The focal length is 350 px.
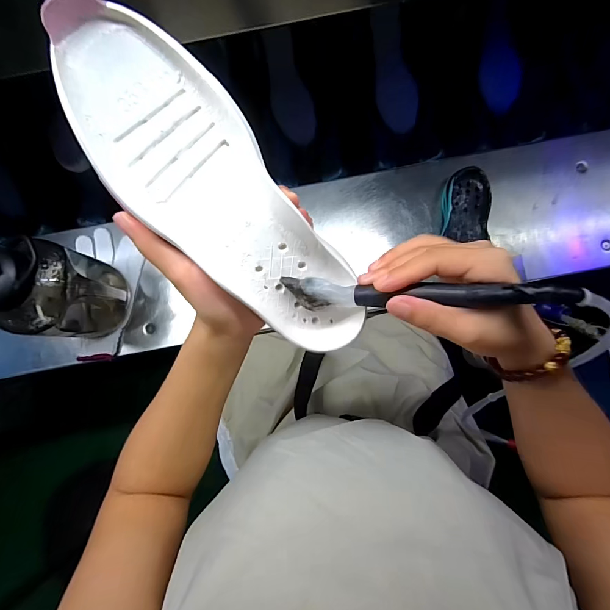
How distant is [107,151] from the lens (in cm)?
20.1

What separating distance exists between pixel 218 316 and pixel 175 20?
0.667 meters

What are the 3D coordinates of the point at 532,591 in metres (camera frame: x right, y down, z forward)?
(0.114, 0.144, 0.173)

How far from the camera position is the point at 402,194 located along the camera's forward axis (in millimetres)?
595

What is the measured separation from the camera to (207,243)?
0.227 metres

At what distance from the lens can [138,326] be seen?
24.19 inches

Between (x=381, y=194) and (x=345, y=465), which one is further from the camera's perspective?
(x=381, y=194)

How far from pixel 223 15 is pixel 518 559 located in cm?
86.6

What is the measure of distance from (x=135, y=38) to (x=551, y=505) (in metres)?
0.448

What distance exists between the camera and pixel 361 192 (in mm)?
600

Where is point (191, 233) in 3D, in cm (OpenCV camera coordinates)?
(-7.2, -4.6, 22.3)

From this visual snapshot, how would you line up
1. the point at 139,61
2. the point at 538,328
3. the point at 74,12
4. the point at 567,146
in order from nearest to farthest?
the point at 74,12, the point at 139,61, the point at 538,328, the point at 567,146

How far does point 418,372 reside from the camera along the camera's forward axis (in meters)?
0.517

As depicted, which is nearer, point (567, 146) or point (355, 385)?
point (355, 385)

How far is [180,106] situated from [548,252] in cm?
60.8

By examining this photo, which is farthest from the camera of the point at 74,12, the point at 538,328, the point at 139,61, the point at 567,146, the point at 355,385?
the point at 567,146

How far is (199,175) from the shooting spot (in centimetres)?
22.3

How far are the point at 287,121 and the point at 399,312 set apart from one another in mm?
598

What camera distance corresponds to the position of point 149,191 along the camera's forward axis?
21.5 centimetres

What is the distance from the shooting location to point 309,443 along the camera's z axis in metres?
0.280

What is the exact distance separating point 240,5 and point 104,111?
25.20 inches

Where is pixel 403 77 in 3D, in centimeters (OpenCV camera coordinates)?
(18.5, -42.6, 62.9)
